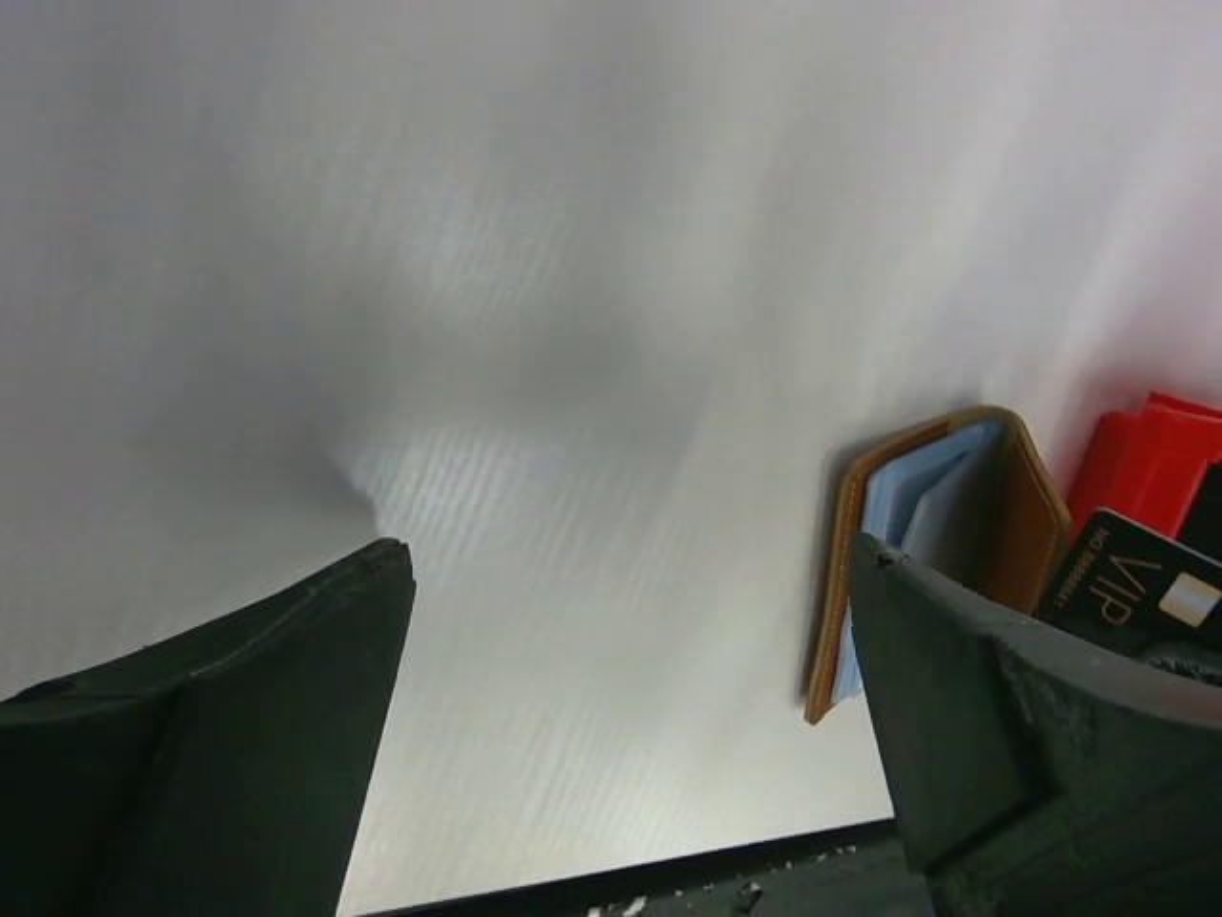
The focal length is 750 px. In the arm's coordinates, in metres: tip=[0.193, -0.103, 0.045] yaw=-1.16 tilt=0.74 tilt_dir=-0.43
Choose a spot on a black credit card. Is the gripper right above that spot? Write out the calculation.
Black credit card: pixel (1131, 591)
Spot straight below the gripper: (545, 494)
Gap right in the image ≈ 0.119 m
Gap up in the image ≈ -0.028 m
Image right, in the arm's axes = (cos(yaw), sin(yaw)) = (cos(-1.16), sin(-1.16)) = (0.399, -0.917)
Image up, in the arm's axes = (-sin(yaw), cos(yaw)) = (0.917, 0.399)
Move = gap right * image right + gap up * image up = 0.119 * (0.399, -0.917) + (-0.028) * (0.917, 0.399) = (0.022, -0.120) m
New position = tip + move = (0.193, -0.103) + (0.022, -0.120) = (0.215, -0.223) m
Distance to move = sqrt(0.022^2 + (-0.120)^2) = 0.122 m
Lined up (within 0.02 m)? 0.122 >= 0.02, so no
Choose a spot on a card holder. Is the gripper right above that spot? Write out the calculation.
Card holder: pixel (990, 505)
Spot straight below the gripper: (545, 494)
Gap right in the image ≈ 0.177 m
Gap up in the image ≈ -0.050 m
Image right, in the arm's axes = (cos(yaw), sin(yaw)) = (cos(-1.16), sin(-1.16)) = (0.399, -0.917)
Image up, in the arm's axes = (-sin(yaw), cos(yaw)) = (0.917, 0.399)
Move = gap right * image right + gap up * image up = 0.177 * (0.399, -0.917) + (-0.050) * (0.917, 0.399) = (0.025, -0.182) m
New position = tip + move = (0.193, -0.103) + (0.025, -0.182) = (0.218, -0.285) m
Distance to move = sqrt(0.025^2 + (-0.182)^2) = 0.184 m
Lined up (within 0.02 m)? 0.184 >= 0.02, so no
